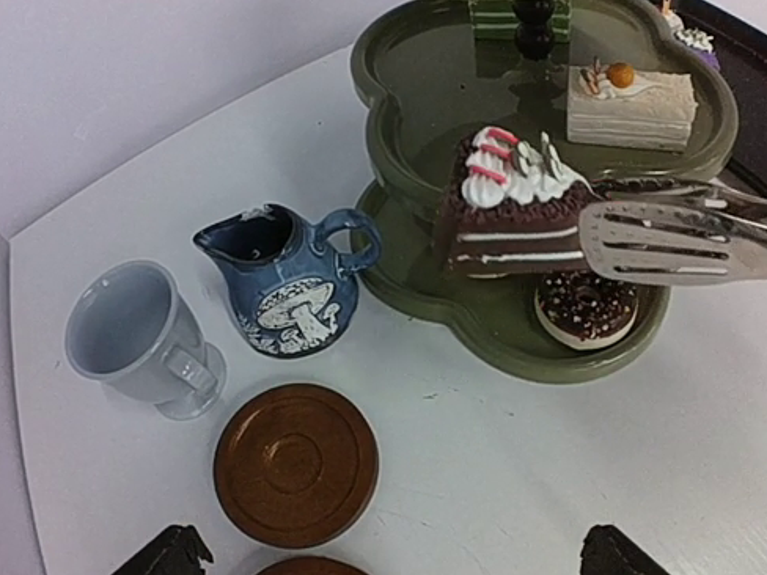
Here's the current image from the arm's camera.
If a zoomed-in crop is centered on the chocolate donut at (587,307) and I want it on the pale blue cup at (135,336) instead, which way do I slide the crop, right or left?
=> left
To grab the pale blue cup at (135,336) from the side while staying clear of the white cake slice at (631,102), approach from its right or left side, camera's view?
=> left
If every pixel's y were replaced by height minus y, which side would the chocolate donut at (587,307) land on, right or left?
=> right
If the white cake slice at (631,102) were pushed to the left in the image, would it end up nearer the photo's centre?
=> yes
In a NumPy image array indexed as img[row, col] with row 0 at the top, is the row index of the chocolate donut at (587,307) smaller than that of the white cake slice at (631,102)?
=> no
